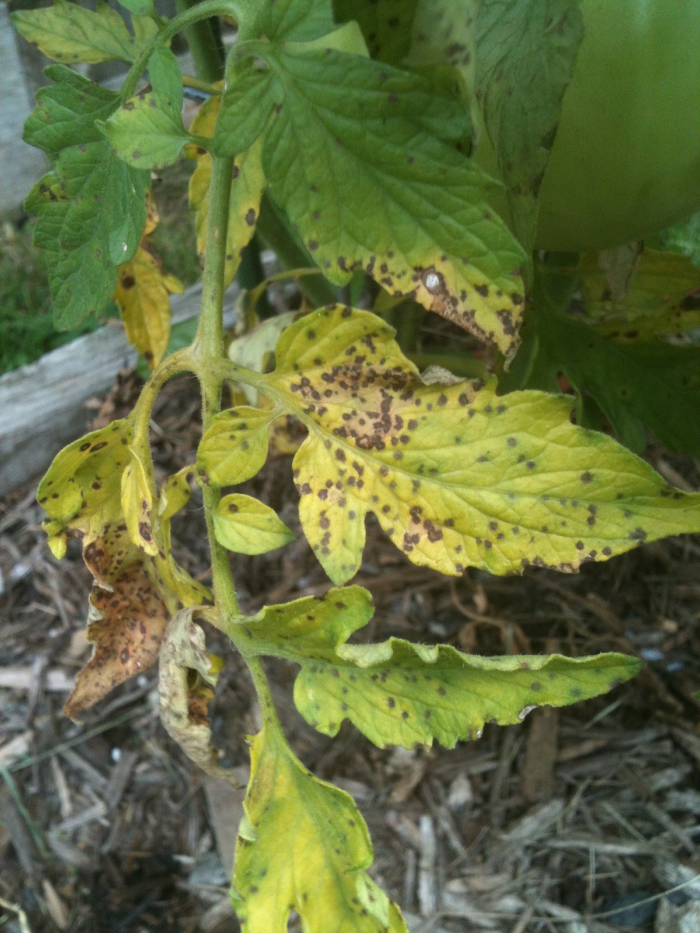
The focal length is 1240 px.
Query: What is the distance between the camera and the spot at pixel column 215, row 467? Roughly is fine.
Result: 0.29 meters
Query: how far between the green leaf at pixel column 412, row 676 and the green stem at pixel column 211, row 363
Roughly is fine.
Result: 0.09 meters
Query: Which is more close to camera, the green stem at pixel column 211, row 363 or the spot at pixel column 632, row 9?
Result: The spot at pixel column 632, row 9
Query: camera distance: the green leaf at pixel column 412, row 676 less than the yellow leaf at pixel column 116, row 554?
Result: Yes
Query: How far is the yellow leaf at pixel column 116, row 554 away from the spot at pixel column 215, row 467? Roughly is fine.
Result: 0.05 meters
